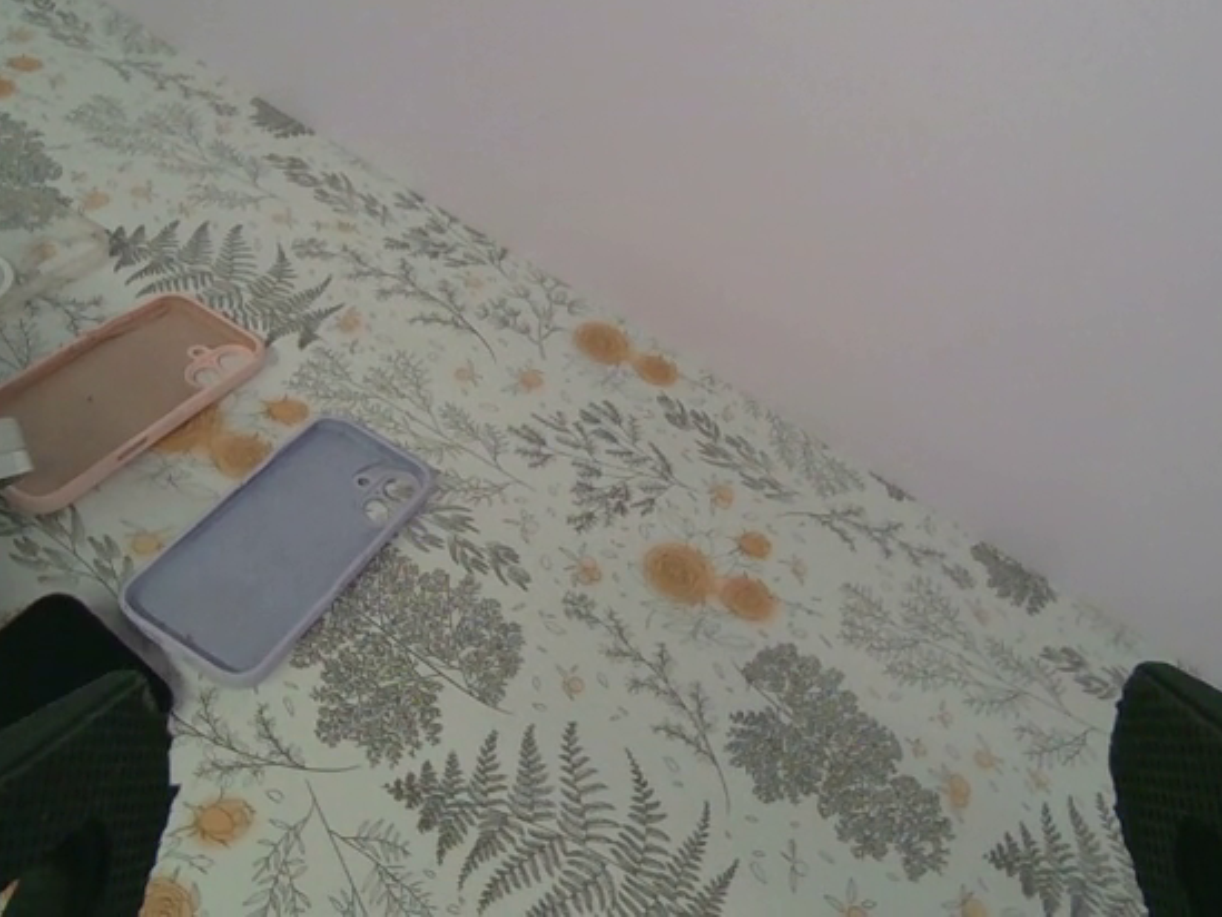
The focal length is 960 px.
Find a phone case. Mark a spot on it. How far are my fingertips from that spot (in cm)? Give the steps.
Where the fingertips would meet: pixel (648, 732), depth ≈ 9.5 cm
Phone case: pixel (268, 559), depth ≈ 46.1 cm
Ahead = object depth - fingertip depth = 46.1 - 9.5 = 36.6 cm
Right of the fingertips ≈ -17.7 cm
Down from the fingertips ≈ 4.7 cm
Total distance = sqrt(ahead^2 + right^2 + down^2) = sqrt(36.6^2 + (-17.7)^2 + 4.7^2) = 40.9 cm
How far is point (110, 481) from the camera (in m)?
0.467
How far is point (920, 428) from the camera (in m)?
0.594
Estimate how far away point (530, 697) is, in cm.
45.2
